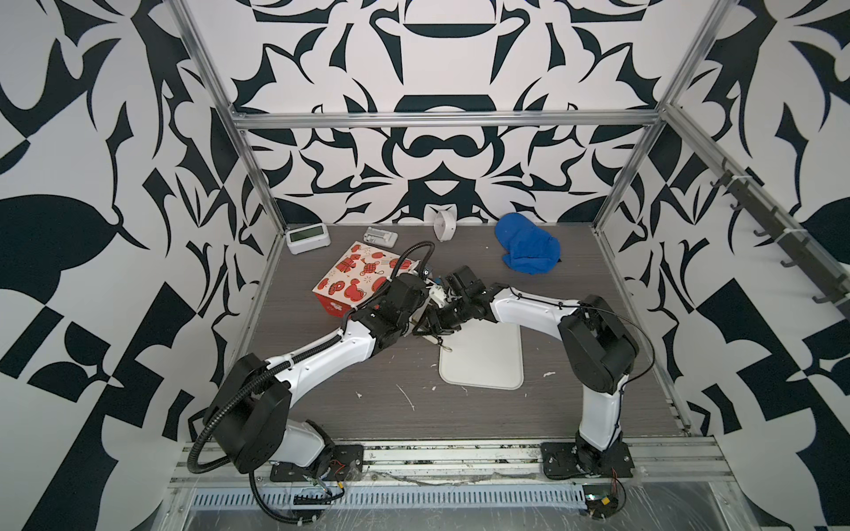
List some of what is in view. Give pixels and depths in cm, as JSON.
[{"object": "aluminium frame base rail", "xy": [696, 467], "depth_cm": 74.5}, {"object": "white digital clock", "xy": [299, 240], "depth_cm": 112.2}, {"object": "blue cap", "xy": [531, 248], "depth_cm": 114.7}]
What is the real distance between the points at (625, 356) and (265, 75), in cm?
102.1
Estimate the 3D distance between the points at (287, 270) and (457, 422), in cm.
73.4
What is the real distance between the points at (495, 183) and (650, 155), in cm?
46.6
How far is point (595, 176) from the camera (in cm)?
113.2
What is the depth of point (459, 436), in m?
0.789
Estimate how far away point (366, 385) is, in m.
0.864
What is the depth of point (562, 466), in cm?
74.0
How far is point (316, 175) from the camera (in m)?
1.114
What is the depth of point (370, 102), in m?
0.935
